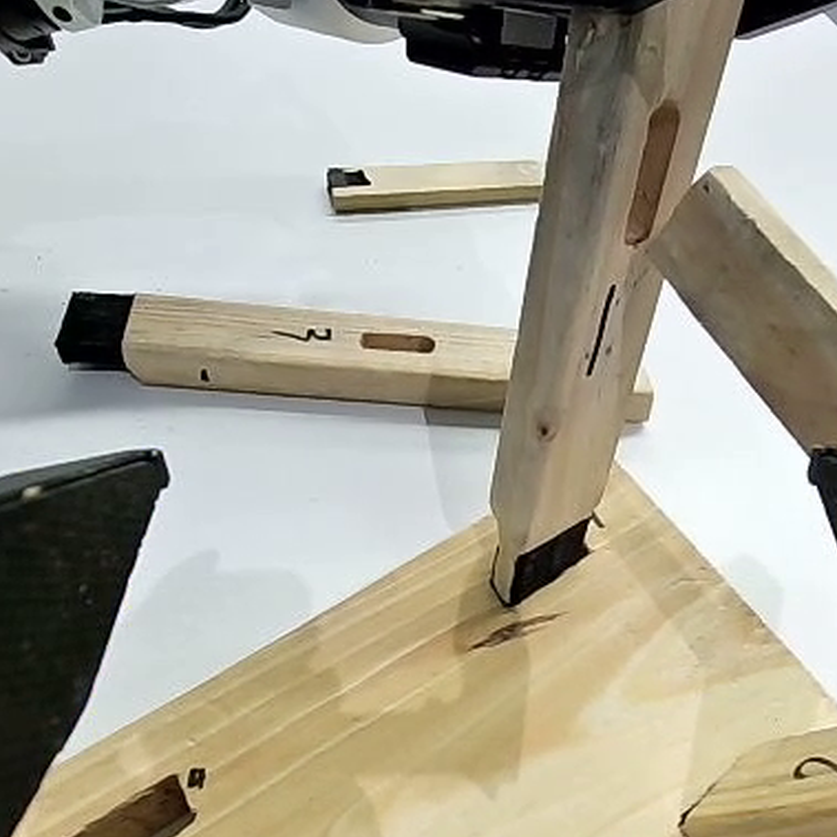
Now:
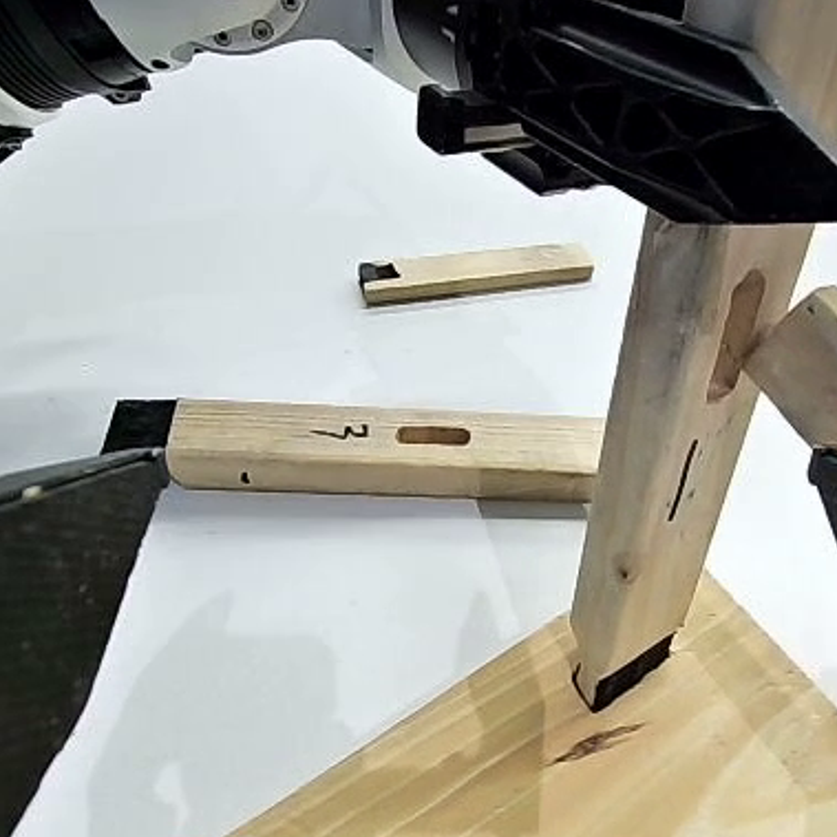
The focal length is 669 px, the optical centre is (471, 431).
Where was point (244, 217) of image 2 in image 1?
[209, 115]
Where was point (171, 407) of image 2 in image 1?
[128, 301]
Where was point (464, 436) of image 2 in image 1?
[429, 344]
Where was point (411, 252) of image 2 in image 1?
[382, 162]
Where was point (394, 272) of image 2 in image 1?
[364, 179]
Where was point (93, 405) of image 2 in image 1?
[48, 296]
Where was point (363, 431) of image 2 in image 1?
[326, 335]
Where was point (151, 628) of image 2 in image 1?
hidden
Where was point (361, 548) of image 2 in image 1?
[321, 450]
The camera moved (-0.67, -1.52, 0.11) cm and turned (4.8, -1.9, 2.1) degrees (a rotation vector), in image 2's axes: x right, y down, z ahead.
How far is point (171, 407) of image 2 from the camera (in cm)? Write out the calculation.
In image 1: (128, 301)
Lens distortion: small
With the camera's turn undone = (128, 301) rotated by (-4.8, 1.9, -2.1) degrees = (156, 372)
Parallax in y = 372 − 407 = -35 px
Pixels from centre = 372 − 431 = -59 px
Depth = (focal length × move down − pixels from centre × move ahead) ÷ parallax = (669 × (-1.52) − (-59) × 0.11) ÷ (-35) = (-1016.88 − (-6.49)) ÷ (-35) = -1010.39 ÷ (-35) = 28.9 cm
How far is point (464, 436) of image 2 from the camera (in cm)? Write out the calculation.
In image 1: (429, 344)
Lens distortion: small
With the camera's turn undone = (429, 344) rotated by (-4.8, 1.9, -2.1) degrees = (449, 402)
Parallax in y = 402 − 436 = -34 px
Pixels from centre = 402 − 431 = -29 px
Depth = (focal length × move down − pixels from centre × move ahead) ÷ parallax = (669 × (-1.52) − (-29) × 0.11) ÷ (-34) = (-1016.88 − (-3.19)) ÷ (-34) = -1013.69 ÷ (-34) = 29.8 cm
